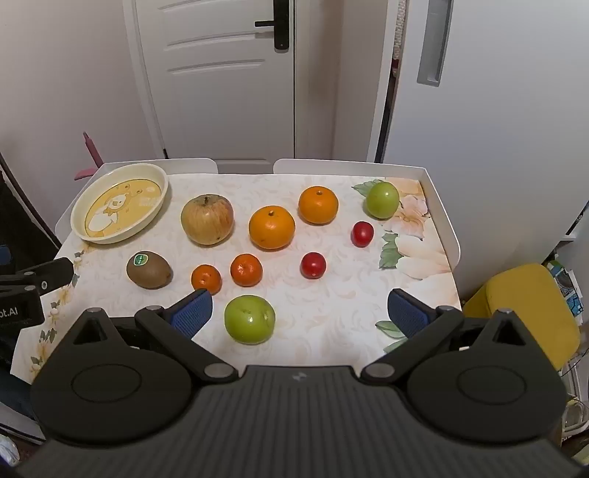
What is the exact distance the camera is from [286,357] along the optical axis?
0.27 metres

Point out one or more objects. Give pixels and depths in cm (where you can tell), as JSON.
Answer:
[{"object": "kiwi", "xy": [149, 270], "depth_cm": 30.4}, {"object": "yellow stool", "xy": [522, 312]}, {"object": "table", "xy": [332, 331], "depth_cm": 29.0}, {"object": "yellowish apple", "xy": [207, 219], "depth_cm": 33.5}]

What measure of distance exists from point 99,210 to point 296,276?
0.39m

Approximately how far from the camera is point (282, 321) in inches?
11.76

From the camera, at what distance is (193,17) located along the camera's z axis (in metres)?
0.90

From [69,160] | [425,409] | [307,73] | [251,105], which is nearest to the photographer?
[425,409]

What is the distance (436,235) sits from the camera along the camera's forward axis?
38.7 cm

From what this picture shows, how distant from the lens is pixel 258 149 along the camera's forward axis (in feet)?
4.68

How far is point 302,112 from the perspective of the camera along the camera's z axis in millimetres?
1255

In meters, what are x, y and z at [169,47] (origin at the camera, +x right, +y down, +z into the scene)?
(-0.610, -0.847, 0.995)

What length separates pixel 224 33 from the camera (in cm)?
96.6

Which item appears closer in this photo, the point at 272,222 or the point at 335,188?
the point at 272,222

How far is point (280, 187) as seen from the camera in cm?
46.3

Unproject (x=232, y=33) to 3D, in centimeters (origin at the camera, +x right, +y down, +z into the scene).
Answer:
(-28.8, -85.3, 96.9)

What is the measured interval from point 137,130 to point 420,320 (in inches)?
60.40

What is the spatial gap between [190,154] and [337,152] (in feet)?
2.84

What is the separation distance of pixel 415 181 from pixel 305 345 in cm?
34.9

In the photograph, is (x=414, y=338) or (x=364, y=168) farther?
(x=364, y=168)
